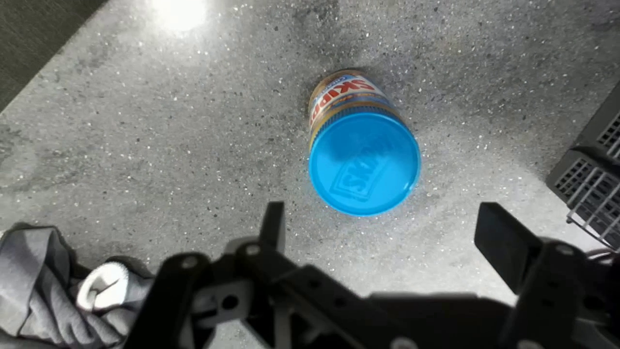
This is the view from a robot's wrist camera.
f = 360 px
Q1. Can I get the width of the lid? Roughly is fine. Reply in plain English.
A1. Best guess: 7 centimetres.

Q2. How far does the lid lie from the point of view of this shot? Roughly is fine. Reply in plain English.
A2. The depth is 23 centimetres.

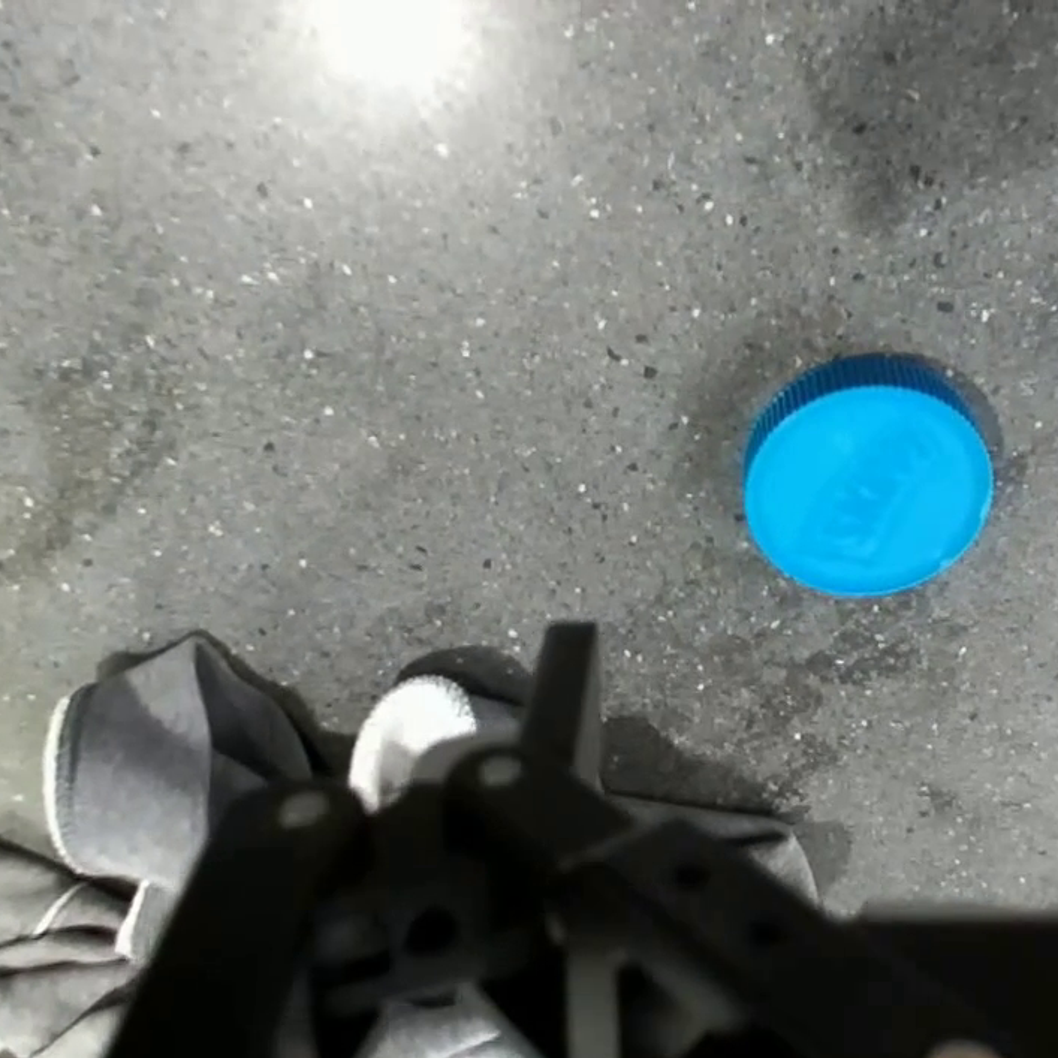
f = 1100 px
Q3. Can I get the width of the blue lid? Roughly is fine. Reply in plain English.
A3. Best guess: 7 centimetres.

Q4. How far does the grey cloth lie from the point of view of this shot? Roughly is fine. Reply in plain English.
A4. The depth is 35 centimetres.

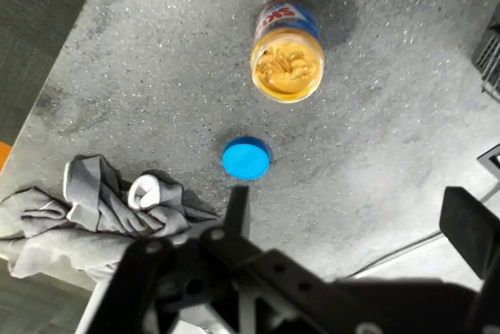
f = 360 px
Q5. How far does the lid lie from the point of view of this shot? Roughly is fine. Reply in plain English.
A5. The depth is 55 centimetres.

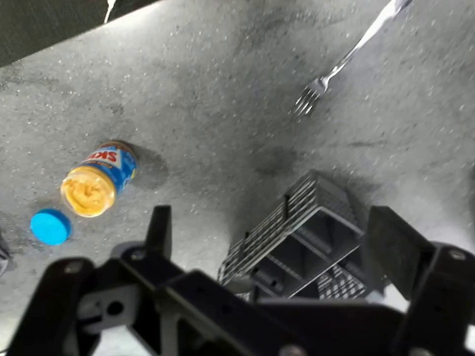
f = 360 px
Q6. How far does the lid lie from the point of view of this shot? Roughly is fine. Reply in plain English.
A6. The depth is 67 centimetres.

